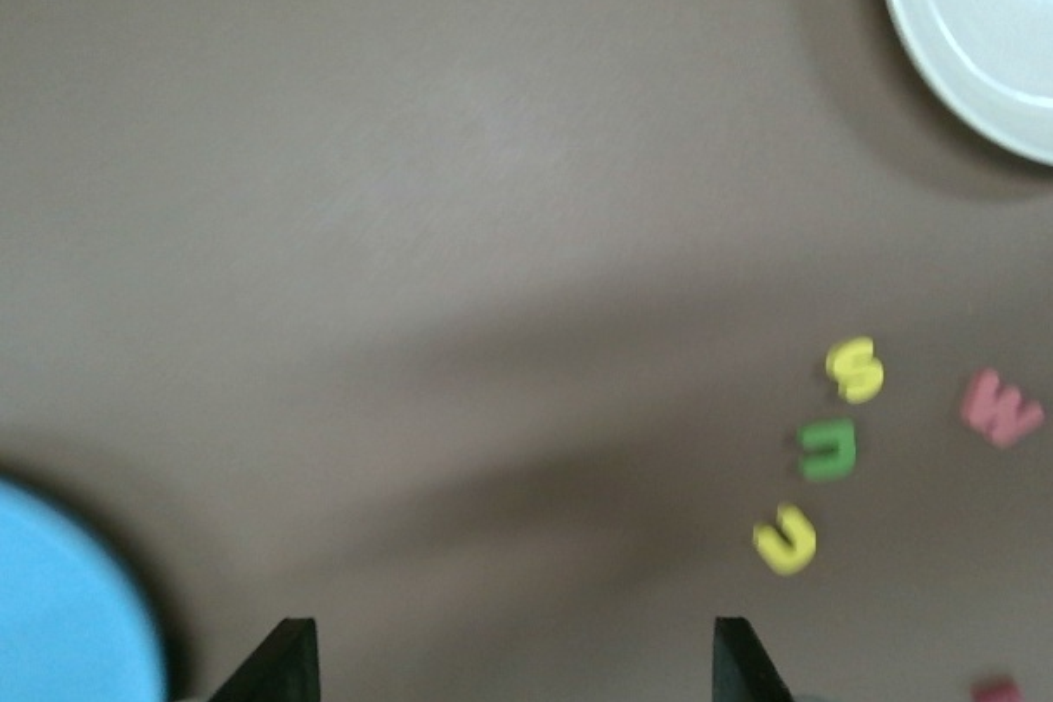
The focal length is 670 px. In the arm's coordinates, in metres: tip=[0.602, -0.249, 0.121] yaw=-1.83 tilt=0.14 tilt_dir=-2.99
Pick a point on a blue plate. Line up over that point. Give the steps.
Blue plate: pixel (70, 614)
Going straight down, the gripper lands at: (518, 455)
Error right in the image ≈ -0.195 m
Error up in the image ≈ -0.060 m
Image right, in the arm's axes = (cos(yaw), sin(yaw)) = (cos(-1.83), sin(-1.83)) = (-0.256, -0.967)
Image up, in the arm's axes = (-sin(yaw), cos(yaw)) = (0.967, -0.256)
Move = error right × image right + error up × image up = -0.195 × (-0.256, -0.967) + (-0.060) × (0.967, -0.256) = (-0.008, 0.204) m
Target = tip + move = (0.602, -0.249) + (-0.008, 0.204) = (0.594, -0.045) m
Length of the move = √((-0.008)² + 0.204²) = 0.204 m
Lined up to begin with (within 0.02 m)? 0.204 ≥ 0.02, so no
